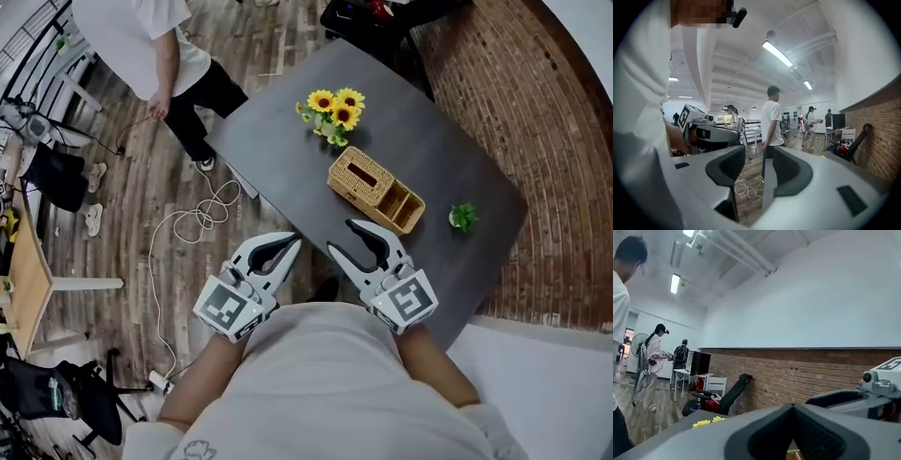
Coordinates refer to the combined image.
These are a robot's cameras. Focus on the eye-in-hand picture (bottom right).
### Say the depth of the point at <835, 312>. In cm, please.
Around 92.6 centimeters

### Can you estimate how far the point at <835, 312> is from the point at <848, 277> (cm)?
Around 42.3 centimeters

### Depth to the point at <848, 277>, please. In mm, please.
Around 864 millimeters

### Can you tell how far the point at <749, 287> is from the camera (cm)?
Around 246.8 centimeters

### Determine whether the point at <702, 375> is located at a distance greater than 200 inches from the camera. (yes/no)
No

